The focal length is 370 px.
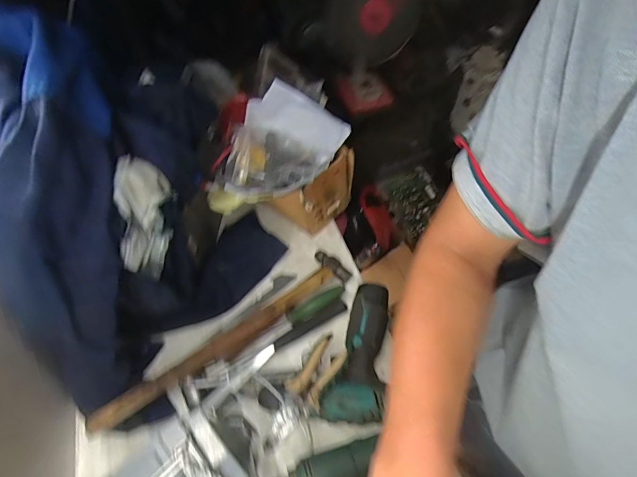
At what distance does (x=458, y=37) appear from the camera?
1840 millimetres

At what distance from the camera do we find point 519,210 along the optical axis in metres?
0.287

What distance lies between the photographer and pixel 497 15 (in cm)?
183.8

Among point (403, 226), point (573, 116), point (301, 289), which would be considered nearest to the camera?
point (573, 116)

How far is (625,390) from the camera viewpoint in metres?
0.245

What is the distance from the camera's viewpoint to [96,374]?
490 mm

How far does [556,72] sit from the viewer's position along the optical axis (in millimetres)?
224

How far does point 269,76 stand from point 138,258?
429 mm

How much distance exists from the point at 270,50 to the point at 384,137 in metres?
1.690

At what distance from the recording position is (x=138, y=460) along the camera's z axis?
1.214ft

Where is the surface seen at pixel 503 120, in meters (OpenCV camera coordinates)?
(0.139, -0.089, 0.276)

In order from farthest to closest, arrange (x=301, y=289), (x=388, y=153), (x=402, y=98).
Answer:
(x=388, y=153), (x=402, y=98), (x=301, y=289)

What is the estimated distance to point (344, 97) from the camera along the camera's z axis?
6.234ft

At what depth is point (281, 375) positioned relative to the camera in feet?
1.758

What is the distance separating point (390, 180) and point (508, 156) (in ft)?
3.053

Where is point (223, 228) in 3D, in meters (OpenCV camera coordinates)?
(-0.181, -0.020, 0.702)

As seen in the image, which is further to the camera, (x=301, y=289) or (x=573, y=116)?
(x=301, y=289)

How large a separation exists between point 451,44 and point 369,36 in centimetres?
56.3

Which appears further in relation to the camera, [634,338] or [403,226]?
[403,226]

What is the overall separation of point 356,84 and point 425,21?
41.2 centimetres

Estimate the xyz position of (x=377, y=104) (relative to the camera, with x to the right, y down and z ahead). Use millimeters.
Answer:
(297, -680, 1861)

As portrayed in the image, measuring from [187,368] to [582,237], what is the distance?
1.625 ft
